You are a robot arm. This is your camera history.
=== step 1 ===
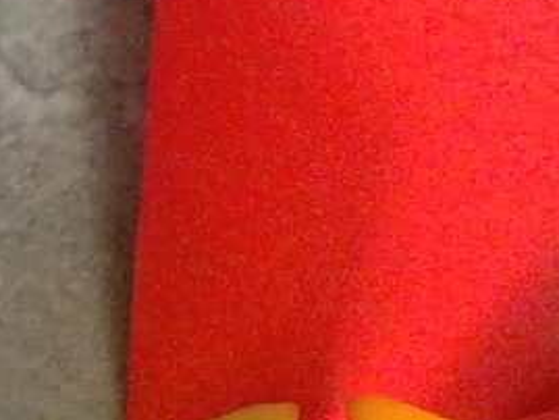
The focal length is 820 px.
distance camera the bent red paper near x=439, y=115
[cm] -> Somewhere near 8.2 cm.
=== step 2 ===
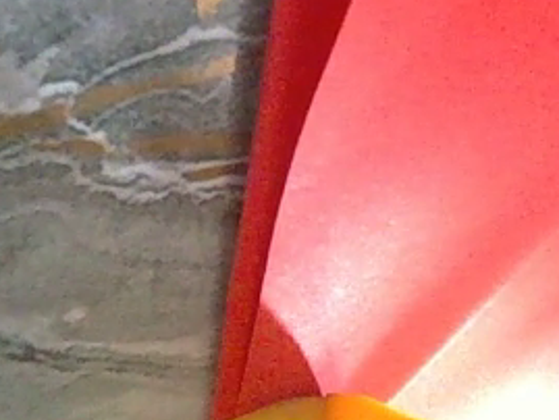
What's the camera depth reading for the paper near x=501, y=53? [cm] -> Roughly 7.4 cm.
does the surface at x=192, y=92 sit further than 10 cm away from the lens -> no
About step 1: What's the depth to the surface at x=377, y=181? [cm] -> The depth is 8.1 cm.
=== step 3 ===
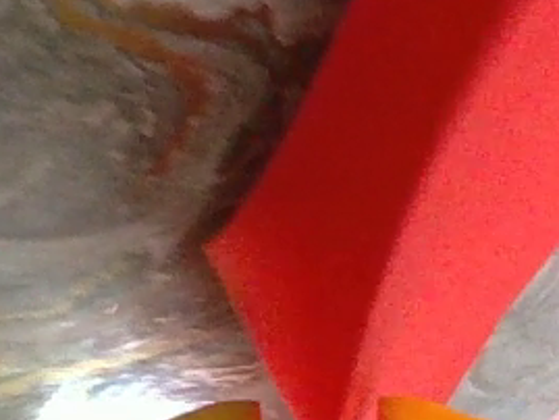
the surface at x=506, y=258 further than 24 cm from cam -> no
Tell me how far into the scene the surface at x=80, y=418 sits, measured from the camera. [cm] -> Roughly 9.6 cm from the viewpoint.
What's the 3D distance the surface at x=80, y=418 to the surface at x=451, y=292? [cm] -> About 6.2 cm apart.
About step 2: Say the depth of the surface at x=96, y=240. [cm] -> Somewhere near 6.5 cm.
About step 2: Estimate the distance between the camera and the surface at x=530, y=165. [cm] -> It's about 8.6 cm away.
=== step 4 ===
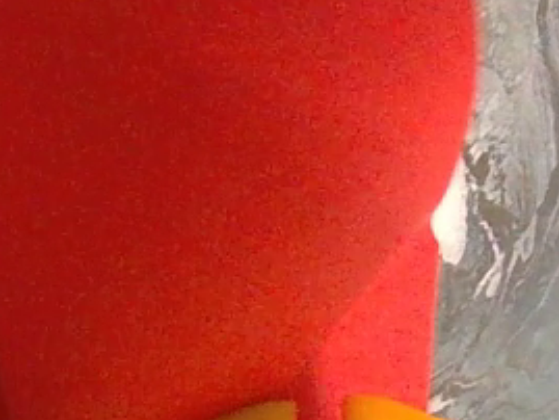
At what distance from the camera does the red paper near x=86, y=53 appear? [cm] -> Roughly 6.3 cm from the viewpoint.
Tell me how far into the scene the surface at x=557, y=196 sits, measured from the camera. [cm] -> Somewhere near 14.7 cm.
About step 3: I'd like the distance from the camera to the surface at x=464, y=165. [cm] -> 10.1 cm, roughly.
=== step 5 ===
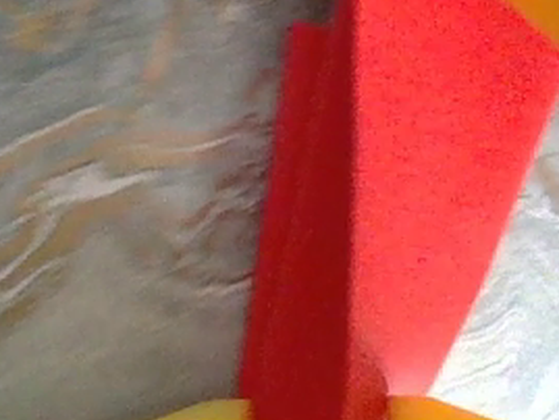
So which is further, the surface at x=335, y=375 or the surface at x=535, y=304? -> Probably the surface at x=535, y=304.
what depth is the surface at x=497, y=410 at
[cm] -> It's about 13.4 cm away.
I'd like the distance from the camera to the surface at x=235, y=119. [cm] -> Around 8.9 cm.
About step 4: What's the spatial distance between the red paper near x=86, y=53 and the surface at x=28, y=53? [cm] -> Around 0.5 cm, point to point.
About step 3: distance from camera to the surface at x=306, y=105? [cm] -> Around 7.9 cm.
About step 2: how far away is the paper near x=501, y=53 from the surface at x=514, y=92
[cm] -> Estimated: 0.6 cm.
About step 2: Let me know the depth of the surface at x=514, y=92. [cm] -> 7.8 cm.
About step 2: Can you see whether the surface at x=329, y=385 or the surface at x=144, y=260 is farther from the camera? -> That would be the surface at x=329, y=385.
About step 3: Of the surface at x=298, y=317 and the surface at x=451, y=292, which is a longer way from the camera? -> The farther one is the surface at x=451, y=292.
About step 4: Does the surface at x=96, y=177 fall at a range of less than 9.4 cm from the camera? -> yes
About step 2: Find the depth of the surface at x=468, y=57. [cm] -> Estimated at 7.2 cm.
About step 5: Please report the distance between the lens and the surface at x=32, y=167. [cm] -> About 7.5 cm.
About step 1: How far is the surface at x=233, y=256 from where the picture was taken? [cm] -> Roughly 7.4 cm from the viewpoint.
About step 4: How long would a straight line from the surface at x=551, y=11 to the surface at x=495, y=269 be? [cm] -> I'd say 4.3 cm.
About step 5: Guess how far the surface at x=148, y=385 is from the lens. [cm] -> Depth: 8.9 cm.
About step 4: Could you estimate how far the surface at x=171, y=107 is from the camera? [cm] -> Roughly 7.0 cm.
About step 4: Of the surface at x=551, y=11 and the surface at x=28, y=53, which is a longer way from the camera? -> Probably the surface at x=551, y=11.
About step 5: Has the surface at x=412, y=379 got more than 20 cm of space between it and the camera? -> no
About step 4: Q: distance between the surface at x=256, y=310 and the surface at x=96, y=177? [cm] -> Approximately 2.5 cm.
